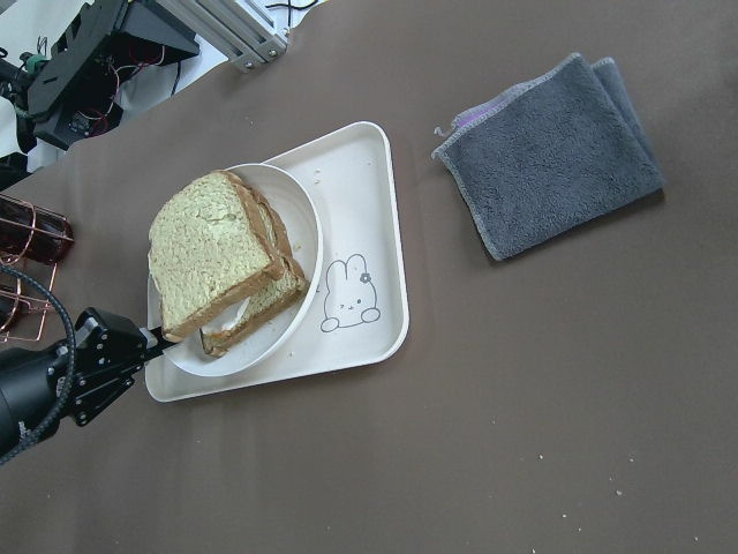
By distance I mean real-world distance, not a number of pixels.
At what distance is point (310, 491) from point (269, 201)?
0.27 metres

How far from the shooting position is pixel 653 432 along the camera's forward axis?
1.055 ft

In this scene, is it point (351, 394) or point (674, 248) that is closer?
point (674, 248)

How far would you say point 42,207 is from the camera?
0.78 m

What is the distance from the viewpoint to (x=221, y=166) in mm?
589

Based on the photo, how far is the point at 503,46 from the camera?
1.446 feet

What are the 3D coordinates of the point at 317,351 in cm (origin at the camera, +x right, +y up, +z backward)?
(-4.6, -6.6, -46.2)

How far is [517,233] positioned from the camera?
38.5 cm

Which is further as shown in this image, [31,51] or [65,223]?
[31,51]

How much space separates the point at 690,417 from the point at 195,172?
53.0 centimetres

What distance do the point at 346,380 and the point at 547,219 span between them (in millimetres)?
203

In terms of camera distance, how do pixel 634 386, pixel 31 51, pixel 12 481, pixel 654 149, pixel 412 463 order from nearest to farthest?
pixel 634 386 < pixel 654 149 < pixel 412 463 < pixel 12 481 < pixel 31 51

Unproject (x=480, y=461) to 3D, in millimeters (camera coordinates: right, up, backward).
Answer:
(76, -129, -370)

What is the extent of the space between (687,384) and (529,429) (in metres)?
0.10

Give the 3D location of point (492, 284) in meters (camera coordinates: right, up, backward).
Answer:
(0.091, -0.007, -0.396)

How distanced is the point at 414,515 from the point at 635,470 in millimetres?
154

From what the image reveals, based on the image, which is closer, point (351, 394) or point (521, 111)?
point (521, 111)

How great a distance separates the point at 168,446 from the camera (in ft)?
1.74

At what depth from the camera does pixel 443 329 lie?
408mm

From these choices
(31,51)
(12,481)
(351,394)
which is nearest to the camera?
(351,394)

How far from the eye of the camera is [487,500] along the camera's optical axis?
36.2cm

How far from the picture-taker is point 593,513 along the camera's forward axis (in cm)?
32.8

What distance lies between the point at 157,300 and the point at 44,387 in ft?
0.61
